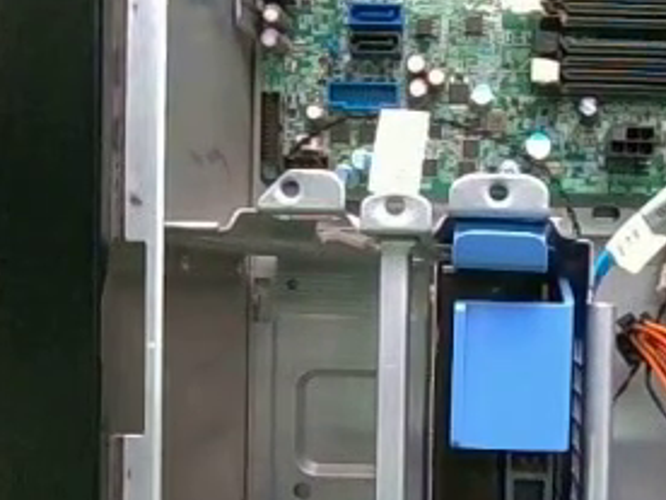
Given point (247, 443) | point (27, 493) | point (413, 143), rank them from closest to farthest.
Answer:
point (27, 493)
point (413, 143)
point (247, 443)

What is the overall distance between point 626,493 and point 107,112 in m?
0.223

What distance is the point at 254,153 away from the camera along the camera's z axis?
322mm

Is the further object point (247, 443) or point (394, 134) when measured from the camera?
point (247, 443)

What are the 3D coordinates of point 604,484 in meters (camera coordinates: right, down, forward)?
(0.050, 0.044, 0.171)

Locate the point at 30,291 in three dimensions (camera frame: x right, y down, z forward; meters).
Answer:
(-0.048, 0.007, 0.163)

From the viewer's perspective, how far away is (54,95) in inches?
6.44

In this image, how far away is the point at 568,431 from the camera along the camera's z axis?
16.4 centimetres

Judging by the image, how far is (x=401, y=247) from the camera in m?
0.172

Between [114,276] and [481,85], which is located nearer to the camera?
[114,276]

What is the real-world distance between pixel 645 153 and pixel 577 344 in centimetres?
13.8

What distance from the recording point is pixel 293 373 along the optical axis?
33.1 cm

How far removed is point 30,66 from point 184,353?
11.2 cm

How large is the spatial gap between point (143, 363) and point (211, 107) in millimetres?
128

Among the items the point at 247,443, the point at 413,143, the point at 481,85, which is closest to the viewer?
the point at 413,143

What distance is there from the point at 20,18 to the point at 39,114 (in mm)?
16

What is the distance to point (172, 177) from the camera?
252 mm

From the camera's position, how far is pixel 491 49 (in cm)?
30.8

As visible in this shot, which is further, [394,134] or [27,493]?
[394,134]

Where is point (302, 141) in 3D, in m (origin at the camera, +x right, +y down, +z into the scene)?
(-0.009, -0.034, 0.311)

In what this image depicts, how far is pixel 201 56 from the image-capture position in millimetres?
274

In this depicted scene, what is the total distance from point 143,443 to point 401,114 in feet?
0.407

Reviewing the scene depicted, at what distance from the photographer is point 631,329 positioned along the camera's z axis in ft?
0.907
